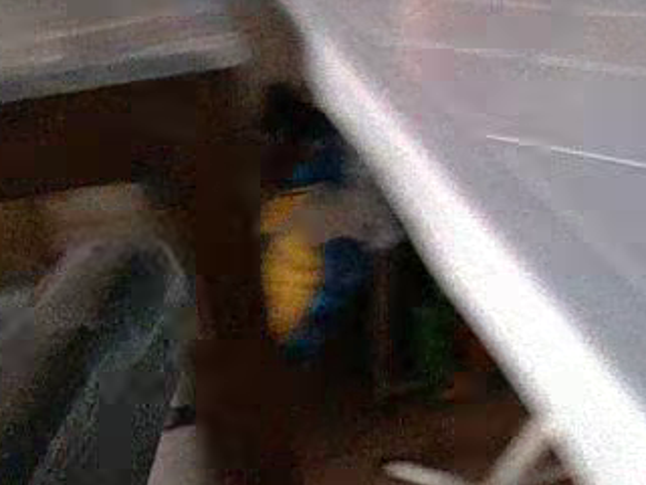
From where the picture was taken, pixel (x=1, y=457) is about 0.064 metres away.
Of pixel (x=13, y=447) and pixel (x=644, y=7), the one sitting further away is pixel (x=644, y=7).
The distance of pixel (x=23, y=358) from pixel (x=1, y=457) is about 0.012 metres.
